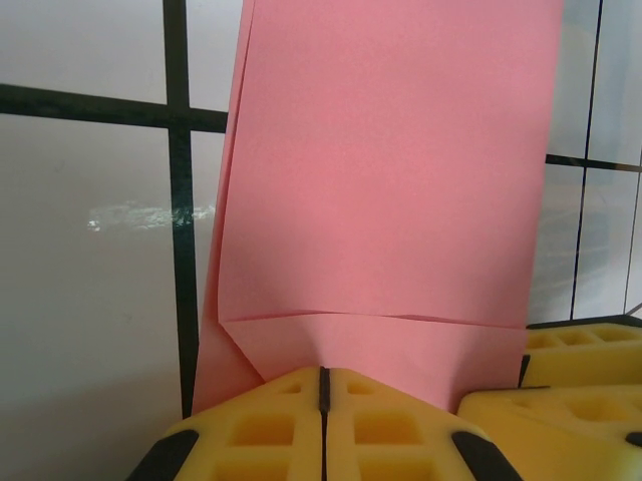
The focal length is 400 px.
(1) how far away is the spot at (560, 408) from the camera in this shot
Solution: roughly 3.7 inches
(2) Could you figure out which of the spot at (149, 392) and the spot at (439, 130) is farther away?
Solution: the spot at (439, 130)
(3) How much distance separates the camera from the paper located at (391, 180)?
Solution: roughly 4.1 inches
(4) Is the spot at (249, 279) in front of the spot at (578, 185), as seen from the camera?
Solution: yes
